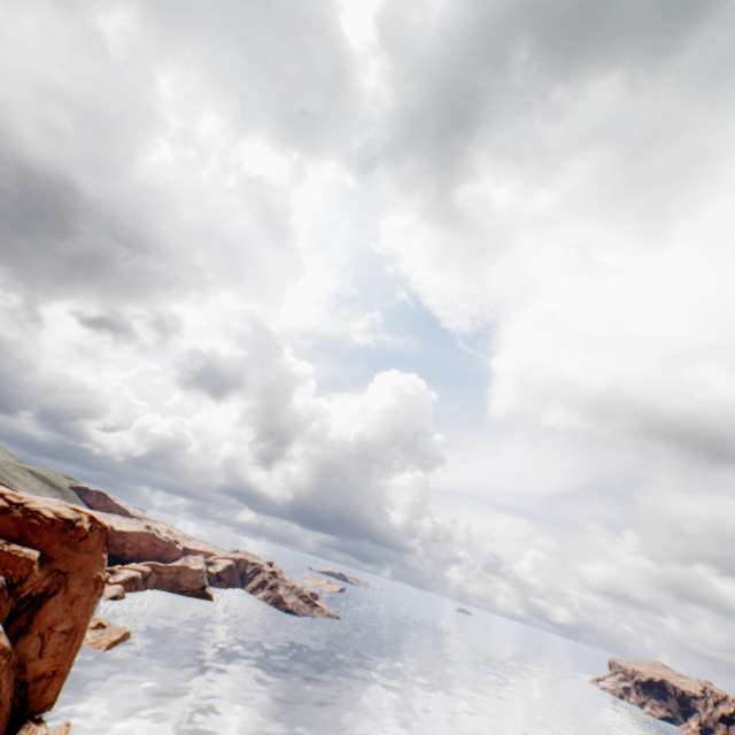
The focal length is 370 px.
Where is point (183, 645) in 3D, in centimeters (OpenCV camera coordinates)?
(-3495, 5281, 6969)

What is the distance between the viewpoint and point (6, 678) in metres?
33.5

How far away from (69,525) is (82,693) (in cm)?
2160

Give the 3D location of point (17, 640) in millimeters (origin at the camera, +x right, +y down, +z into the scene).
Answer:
(-36368, 28365, 38219)

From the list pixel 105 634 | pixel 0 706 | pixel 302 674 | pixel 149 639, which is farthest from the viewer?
pixel 302 674

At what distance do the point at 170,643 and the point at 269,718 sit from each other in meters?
27.6

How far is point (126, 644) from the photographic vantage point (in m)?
63.1

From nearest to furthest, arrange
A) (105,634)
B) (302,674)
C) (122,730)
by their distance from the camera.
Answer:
(122,730), (105,634), (302,674)

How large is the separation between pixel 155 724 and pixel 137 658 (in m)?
19.3

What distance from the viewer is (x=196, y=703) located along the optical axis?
169ft

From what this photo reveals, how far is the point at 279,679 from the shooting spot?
67750 millimetres

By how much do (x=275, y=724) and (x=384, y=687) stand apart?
37.1 m

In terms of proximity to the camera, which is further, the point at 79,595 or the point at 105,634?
the point at 105,634

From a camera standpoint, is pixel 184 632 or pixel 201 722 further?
pixel 184 632

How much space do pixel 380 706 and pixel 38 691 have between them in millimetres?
55988

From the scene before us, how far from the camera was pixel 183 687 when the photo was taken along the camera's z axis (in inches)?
2157

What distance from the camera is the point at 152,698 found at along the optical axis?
4941 centimetres

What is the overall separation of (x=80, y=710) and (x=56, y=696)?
3.22 meters

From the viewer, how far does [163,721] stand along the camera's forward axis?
45219 millimetres

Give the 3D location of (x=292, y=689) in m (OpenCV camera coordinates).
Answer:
(-13.32, 57.03, 65.06)

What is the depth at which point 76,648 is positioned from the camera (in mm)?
43844

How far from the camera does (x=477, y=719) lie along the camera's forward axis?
254ft

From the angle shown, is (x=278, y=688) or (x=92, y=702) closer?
(x=92, y=702)
